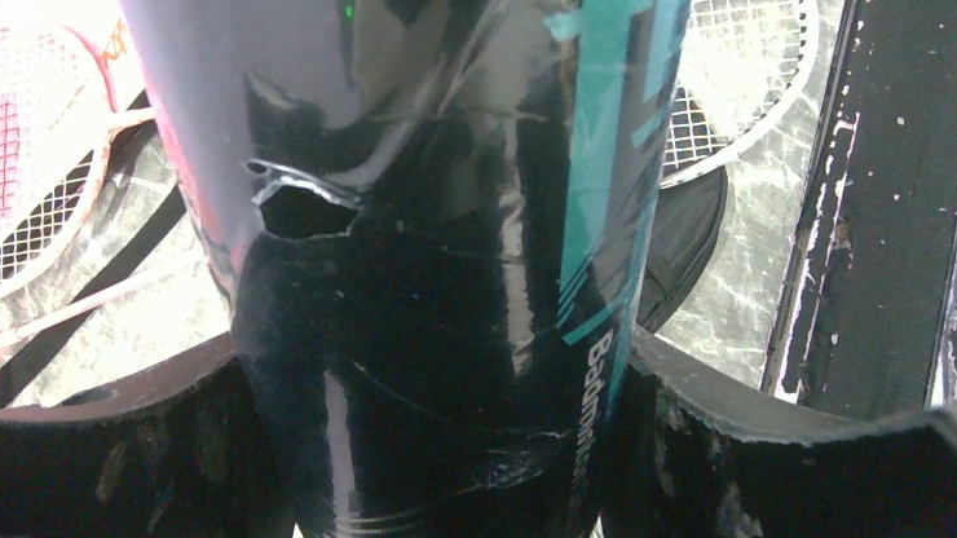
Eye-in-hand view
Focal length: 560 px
- What's the fingertip-to-target distance if the target is the dark tube at 411,69, in inches?
- About 4.1 in.
